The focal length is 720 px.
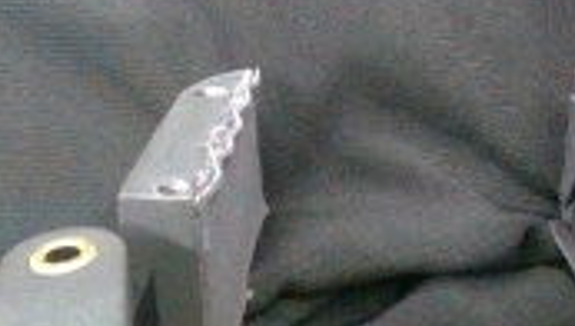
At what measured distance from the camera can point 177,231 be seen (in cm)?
7.4

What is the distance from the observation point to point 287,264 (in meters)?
0.101

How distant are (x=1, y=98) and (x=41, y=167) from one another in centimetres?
1.3

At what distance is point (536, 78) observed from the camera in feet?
0.322

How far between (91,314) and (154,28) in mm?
52

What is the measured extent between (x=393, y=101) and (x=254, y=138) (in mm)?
20

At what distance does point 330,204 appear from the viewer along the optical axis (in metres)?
0.103

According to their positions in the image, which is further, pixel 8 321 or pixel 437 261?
pixel 437 261

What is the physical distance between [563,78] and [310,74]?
0.036 meters

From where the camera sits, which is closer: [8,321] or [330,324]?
[8,321]

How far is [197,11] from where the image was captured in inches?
4.10

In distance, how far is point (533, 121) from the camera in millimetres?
99

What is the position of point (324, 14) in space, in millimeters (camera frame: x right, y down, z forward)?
(6, -22, 108)

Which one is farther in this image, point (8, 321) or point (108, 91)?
point (108, 91)

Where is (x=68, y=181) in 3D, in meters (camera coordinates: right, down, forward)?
(-0.031, 0.002, 0.106)

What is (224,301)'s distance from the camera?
8.3 cm

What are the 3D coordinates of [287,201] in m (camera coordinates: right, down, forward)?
(0.000, 0.005, 0.105)

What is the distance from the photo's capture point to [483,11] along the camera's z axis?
0.108 metres

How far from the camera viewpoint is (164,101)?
0.105 m
